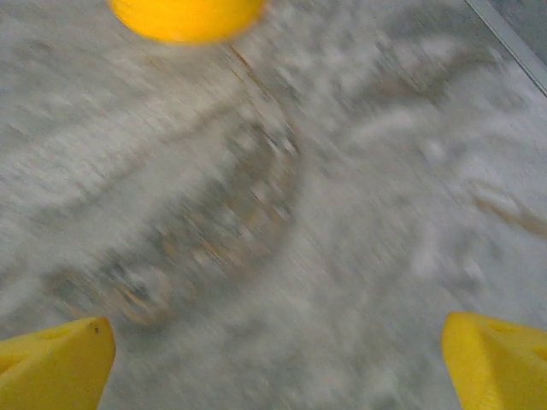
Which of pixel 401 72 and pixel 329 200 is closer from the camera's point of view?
pixel 329 200

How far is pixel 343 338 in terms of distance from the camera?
0.12m

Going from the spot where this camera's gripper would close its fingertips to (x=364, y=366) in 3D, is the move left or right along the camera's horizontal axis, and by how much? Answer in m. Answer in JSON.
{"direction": "right", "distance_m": 0.031}

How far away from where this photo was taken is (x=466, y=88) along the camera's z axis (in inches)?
6.64

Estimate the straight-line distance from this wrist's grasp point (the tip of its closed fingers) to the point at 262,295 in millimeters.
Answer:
35

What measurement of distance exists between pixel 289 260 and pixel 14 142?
0.13m

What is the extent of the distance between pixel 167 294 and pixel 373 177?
99 mm

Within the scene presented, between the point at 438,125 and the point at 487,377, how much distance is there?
0.12 meters

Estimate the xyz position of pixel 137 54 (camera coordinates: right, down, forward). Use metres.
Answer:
(-0.070, -0.077, 0.169)

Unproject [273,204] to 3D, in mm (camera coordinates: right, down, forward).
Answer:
(-1, 0, 141)

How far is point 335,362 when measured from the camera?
12.0 centimetres

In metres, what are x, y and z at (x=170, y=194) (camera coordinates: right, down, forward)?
(-0.044, -0.005, 0.141)

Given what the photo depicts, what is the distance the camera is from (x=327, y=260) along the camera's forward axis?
0.13 meters

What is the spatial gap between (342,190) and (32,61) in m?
0.16

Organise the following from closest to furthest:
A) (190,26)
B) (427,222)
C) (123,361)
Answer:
(123,361) → (427,222) → (190,26)

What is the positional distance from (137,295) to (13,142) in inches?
3.64

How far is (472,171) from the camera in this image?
15.1 cm

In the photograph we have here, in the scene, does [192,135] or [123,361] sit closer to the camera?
[123,361]

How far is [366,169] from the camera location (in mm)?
149

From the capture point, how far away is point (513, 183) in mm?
150

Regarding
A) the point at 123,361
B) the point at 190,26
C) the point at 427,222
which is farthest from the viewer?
the point at 190,26

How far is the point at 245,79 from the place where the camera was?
6.51 inches

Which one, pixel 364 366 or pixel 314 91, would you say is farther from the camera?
pixel 314 91

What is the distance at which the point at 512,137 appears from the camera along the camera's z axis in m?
0.16

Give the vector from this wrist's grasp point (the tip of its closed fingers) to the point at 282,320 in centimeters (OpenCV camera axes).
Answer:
(0.2, 0.8, 3.1)

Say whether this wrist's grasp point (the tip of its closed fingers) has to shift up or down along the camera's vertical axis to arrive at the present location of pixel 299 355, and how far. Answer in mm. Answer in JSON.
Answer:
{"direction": "down", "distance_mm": 19}

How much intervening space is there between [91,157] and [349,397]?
0.467ft
